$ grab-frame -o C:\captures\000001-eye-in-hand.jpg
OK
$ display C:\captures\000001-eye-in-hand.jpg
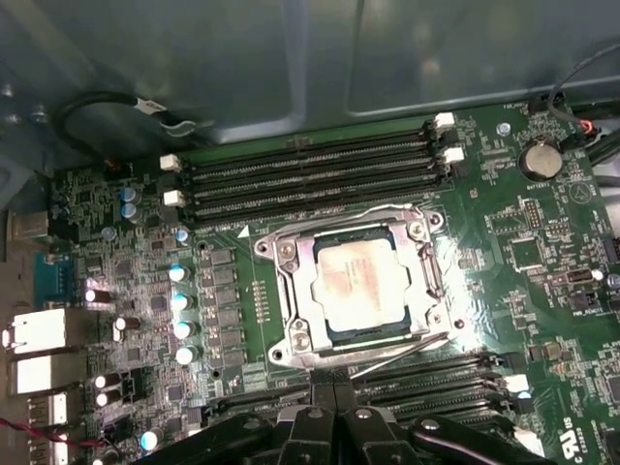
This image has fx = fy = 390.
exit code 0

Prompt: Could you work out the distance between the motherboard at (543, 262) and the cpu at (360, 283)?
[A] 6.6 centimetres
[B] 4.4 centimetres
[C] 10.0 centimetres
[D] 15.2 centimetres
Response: [C]

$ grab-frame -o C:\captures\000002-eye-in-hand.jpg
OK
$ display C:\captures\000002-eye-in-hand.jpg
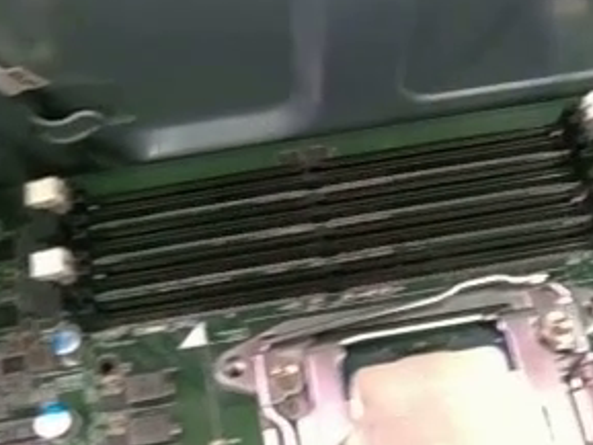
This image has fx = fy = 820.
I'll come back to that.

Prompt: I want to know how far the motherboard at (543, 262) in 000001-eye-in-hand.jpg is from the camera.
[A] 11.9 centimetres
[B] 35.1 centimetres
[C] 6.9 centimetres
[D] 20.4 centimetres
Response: [D]

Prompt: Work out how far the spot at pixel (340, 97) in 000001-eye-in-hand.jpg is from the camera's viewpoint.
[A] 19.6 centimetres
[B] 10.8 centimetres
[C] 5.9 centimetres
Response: [A]

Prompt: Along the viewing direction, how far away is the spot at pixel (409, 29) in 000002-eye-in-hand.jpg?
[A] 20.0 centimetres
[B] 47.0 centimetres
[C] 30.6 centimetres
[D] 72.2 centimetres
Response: [A]

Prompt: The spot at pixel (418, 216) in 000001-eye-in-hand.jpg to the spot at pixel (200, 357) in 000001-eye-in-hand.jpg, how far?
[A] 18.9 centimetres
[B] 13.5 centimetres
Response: [B]

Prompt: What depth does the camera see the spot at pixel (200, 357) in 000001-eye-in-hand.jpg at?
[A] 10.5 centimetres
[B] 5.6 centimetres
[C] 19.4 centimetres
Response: [C]

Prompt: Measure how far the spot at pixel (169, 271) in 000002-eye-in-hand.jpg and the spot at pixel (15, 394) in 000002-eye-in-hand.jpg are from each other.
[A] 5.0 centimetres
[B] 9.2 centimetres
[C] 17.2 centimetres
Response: [A]

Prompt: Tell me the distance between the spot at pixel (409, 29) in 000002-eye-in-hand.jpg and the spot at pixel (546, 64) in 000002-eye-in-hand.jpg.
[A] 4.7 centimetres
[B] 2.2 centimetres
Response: [A]

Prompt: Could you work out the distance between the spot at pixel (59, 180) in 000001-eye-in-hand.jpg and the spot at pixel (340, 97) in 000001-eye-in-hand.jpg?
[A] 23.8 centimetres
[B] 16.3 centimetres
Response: [B]

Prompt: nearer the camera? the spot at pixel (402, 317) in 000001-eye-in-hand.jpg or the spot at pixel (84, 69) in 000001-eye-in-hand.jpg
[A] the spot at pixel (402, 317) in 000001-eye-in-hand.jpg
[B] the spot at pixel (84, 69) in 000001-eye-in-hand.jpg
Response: [B]

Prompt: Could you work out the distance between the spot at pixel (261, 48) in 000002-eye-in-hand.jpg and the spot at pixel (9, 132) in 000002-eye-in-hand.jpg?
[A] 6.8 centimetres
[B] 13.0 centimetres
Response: [A]

